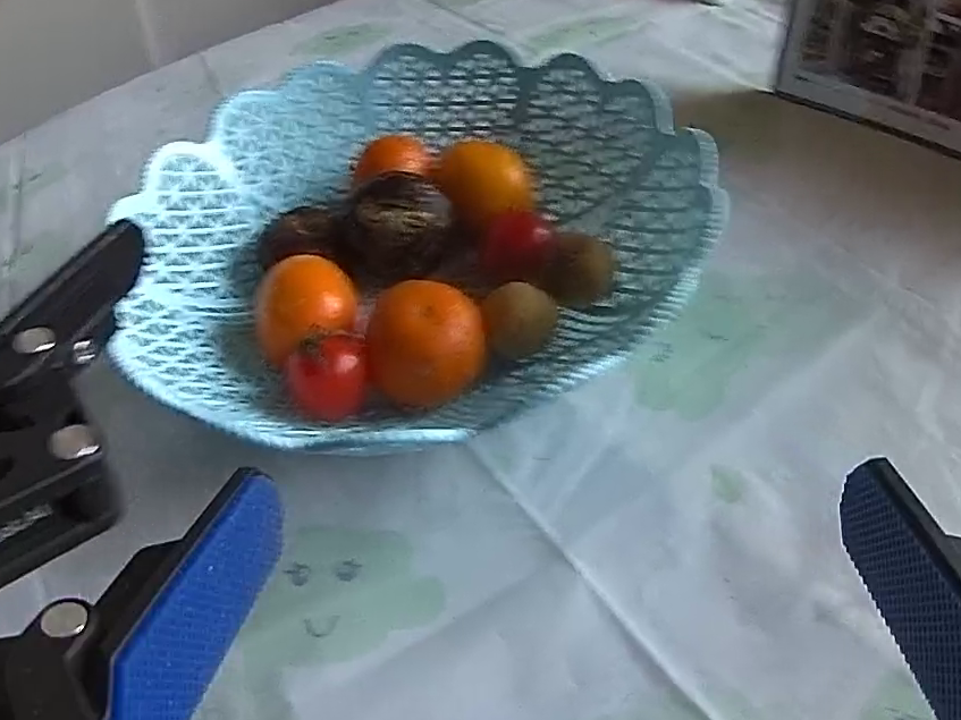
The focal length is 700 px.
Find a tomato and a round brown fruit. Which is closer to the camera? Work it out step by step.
Tomato: at (326, 374), depth ~ 19.6 cm
Round brown fruit: at (521, 313), depth ~ 22.6 cm
Depths: 19.6 < 22.6
Answer: tomato
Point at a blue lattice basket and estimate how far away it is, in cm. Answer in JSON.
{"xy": [615, 170], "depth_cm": 27.7}
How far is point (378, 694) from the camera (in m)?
0.154
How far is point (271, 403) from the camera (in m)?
0.208
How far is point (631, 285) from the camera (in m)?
0.237
